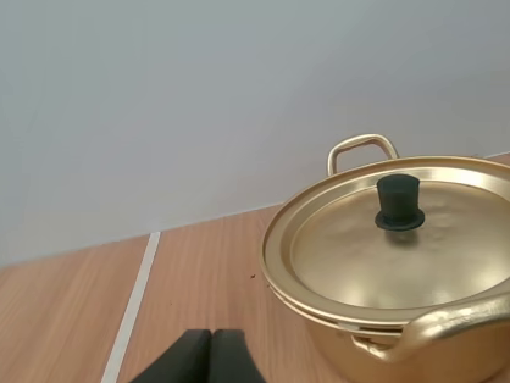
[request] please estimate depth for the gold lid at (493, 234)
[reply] 246 mm
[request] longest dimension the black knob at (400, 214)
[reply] 31 mm
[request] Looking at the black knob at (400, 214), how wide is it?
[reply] 20 mm
